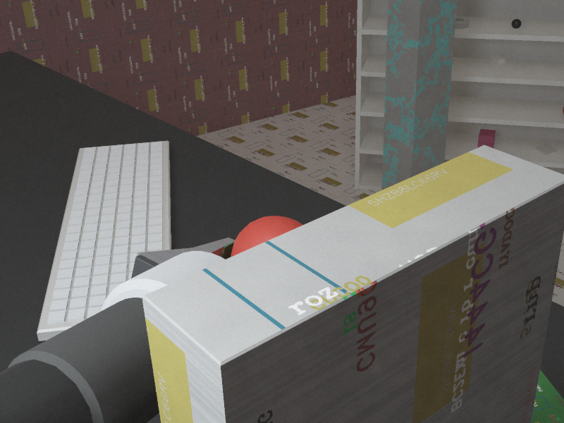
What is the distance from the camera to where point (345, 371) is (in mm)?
303

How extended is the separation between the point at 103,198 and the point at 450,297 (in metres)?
0.697

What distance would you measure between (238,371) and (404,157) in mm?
1875

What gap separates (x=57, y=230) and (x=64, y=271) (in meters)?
0.124

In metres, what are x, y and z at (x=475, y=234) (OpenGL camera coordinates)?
(0.083, -0.010, -0.328)

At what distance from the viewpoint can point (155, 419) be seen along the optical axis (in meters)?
0.643

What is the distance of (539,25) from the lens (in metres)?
2.364

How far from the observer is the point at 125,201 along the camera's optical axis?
95.2 cm

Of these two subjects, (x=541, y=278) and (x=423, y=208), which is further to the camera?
(x=541, y=278)

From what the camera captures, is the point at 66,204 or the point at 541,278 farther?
the point at 66,204

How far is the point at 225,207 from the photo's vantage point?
965 millimetres

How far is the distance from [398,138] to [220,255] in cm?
160.7

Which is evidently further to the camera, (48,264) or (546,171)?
(48,264)

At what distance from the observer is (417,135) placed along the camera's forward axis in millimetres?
2052

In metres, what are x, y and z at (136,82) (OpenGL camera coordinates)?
(-0.551, 0.490, -2.883)

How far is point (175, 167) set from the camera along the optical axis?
107.2cm

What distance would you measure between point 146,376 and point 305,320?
0.394 feet

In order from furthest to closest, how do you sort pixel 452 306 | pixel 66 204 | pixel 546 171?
pixel 66 204 > pixel 546 171 > pixel 452 306

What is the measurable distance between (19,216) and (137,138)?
10.25 inches

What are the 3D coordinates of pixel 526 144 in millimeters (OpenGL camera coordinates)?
(826, 225, -2573)

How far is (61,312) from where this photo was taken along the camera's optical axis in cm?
75.2

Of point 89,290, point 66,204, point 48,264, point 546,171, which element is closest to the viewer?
point 546,171

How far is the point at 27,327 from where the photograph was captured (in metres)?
0.761
